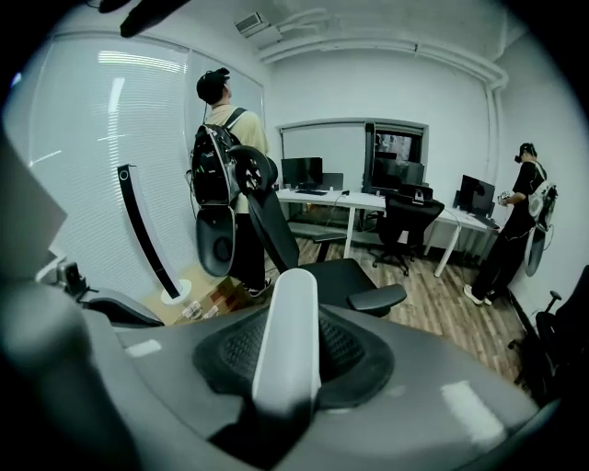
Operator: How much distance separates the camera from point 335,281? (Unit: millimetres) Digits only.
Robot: 821
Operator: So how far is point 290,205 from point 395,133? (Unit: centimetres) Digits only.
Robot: 217.0
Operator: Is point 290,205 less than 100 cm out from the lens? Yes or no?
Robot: no
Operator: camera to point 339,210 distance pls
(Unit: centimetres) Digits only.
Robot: 269.2
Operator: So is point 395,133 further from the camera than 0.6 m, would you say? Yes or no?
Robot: yes
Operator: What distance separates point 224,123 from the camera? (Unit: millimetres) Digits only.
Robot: 622
